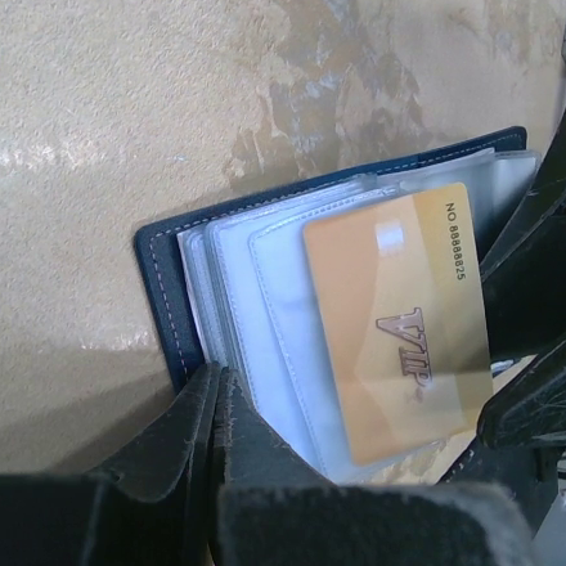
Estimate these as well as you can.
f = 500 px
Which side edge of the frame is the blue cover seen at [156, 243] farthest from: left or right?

right

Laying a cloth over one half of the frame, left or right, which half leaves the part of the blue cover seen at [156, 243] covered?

left

